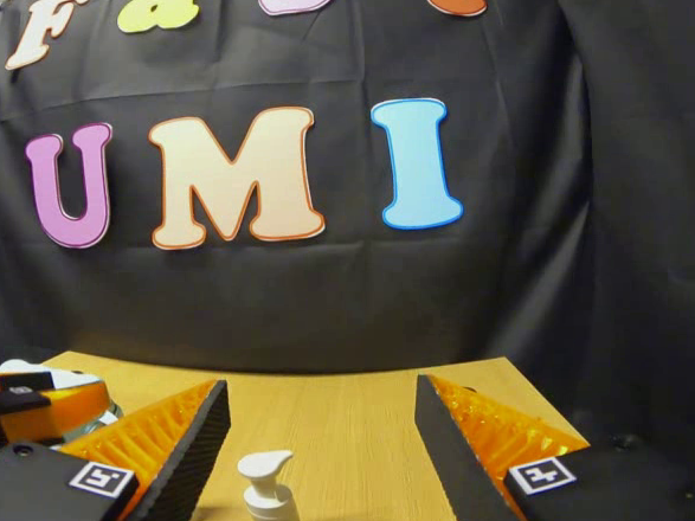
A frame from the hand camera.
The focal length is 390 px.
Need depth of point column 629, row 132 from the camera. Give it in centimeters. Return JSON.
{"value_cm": 64.5}

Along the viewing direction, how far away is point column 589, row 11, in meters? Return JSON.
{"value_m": 0.636}

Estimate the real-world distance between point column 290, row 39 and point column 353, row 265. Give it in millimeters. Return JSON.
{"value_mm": 636}

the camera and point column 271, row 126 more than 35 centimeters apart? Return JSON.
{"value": true}

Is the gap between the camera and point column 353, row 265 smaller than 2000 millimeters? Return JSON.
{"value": true}

